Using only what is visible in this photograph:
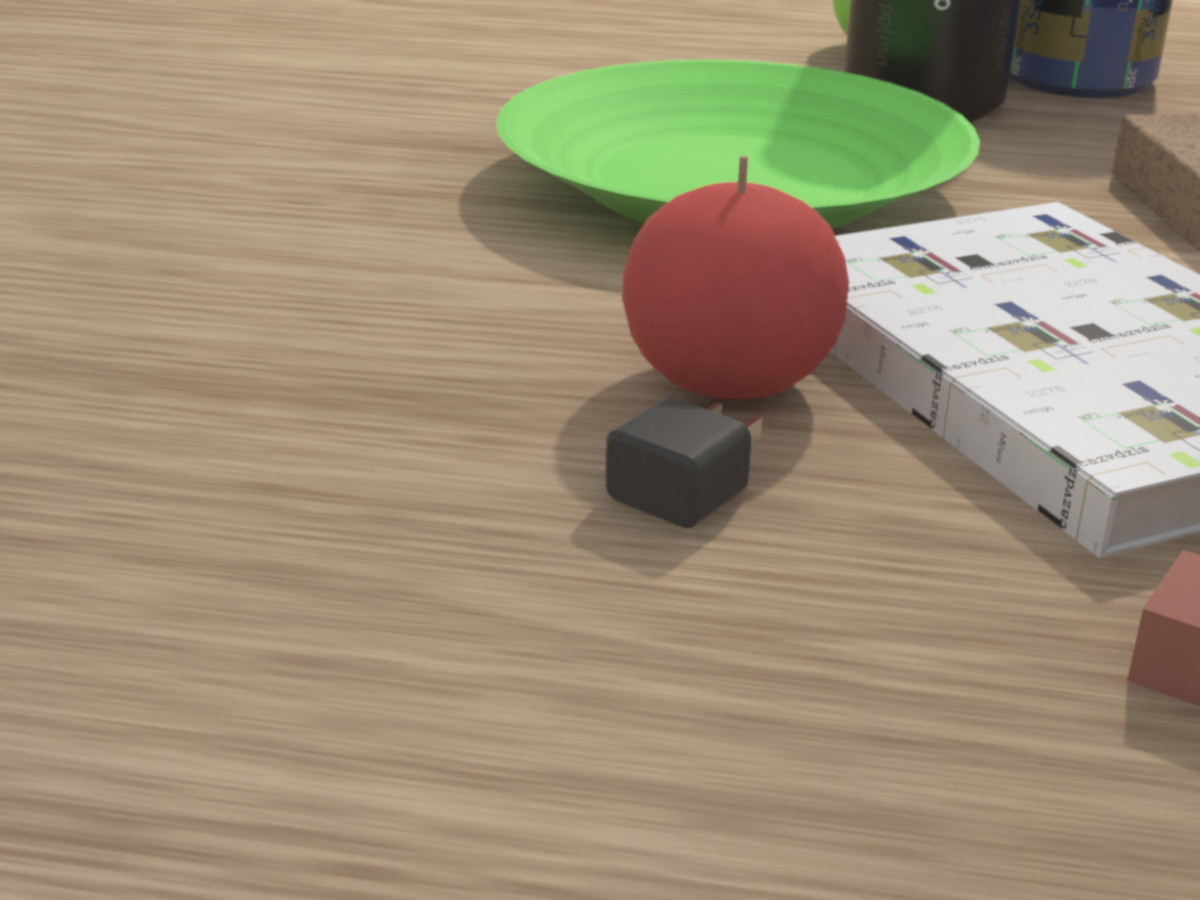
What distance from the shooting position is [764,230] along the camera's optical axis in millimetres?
436

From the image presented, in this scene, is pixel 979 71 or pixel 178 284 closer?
pixel 178 284

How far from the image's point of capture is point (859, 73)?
709 mm

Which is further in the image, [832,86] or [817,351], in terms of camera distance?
[832,86]

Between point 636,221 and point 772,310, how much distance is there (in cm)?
17.1

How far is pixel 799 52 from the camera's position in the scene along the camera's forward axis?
80.5 centimetres

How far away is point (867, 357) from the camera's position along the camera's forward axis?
48.0cm

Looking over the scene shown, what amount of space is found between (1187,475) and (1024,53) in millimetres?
401

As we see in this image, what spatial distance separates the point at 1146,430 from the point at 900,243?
5.33 inches

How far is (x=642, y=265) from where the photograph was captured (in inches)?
17.59

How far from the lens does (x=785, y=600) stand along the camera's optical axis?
1.243 ft

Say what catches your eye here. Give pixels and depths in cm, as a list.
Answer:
- plate (731,117): 68.0 cm

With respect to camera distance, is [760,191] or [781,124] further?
[781,124]

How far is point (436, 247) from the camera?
0.568 meters

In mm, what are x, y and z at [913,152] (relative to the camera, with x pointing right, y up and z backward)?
(122, 116, -629)

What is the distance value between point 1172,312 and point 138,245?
34.4cm

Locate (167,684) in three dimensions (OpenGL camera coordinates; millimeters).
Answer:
(-93, -50, -346)

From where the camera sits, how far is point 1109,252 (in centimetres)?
52.6
